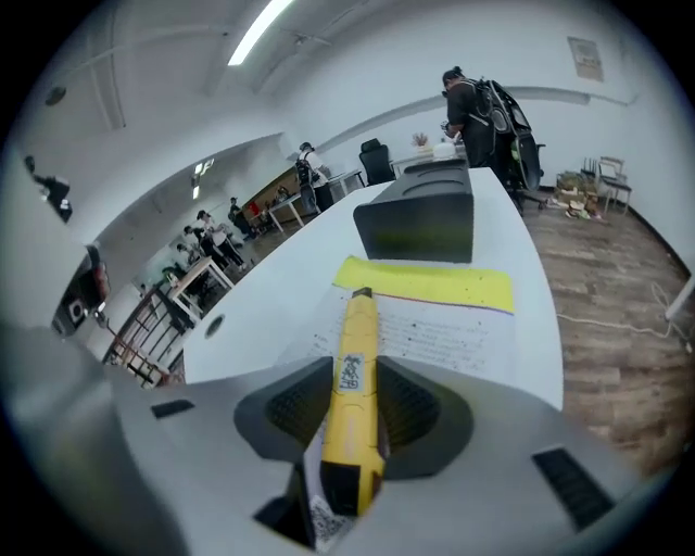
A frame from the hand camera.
Input: what depth is pixel (395, 190) at
1. 5 in
2. 9 in
Output: 2
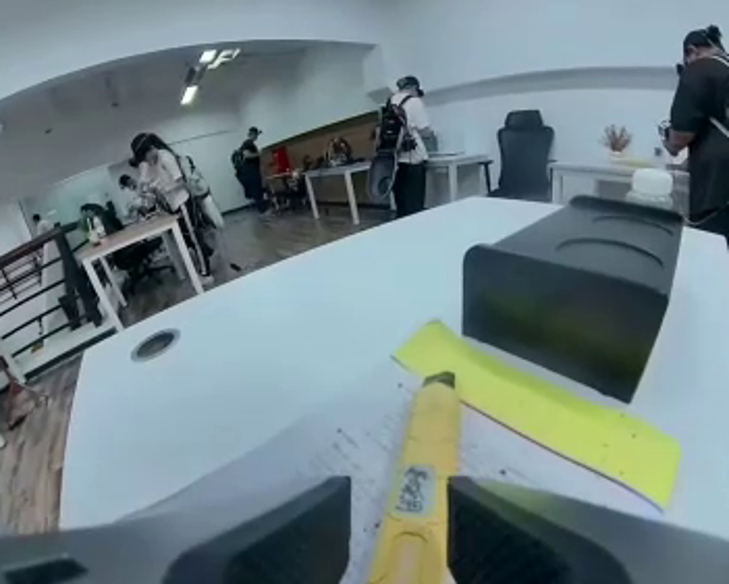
Input: what depth is pixel (626, 167) at
1. 116 in
2. 27 in
3. 56 in
Output: 3
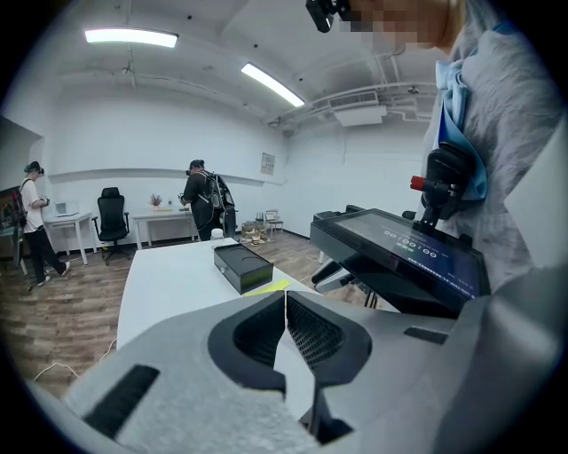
Input: what depth is pixel (241, 144) at
1. 111 in
2. 42 in
3. 68 in
4. 25 in
Output: 1
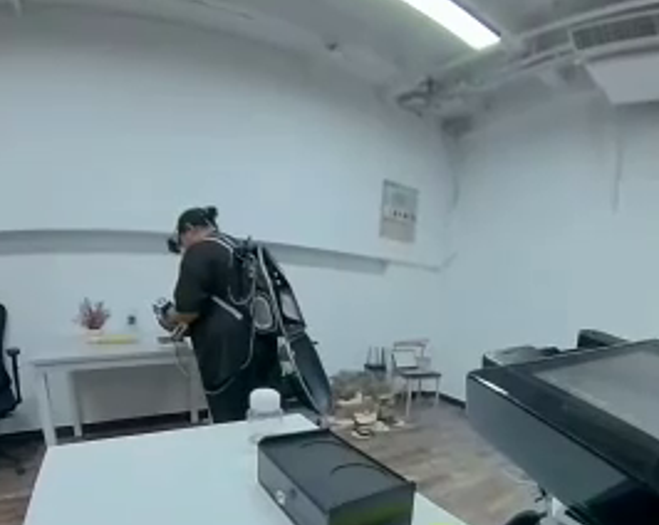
Input: what depth is pixel (360, 132) at
1. 289 in
2. 203 in
3. 410 in
4. 143 in
Output: 4
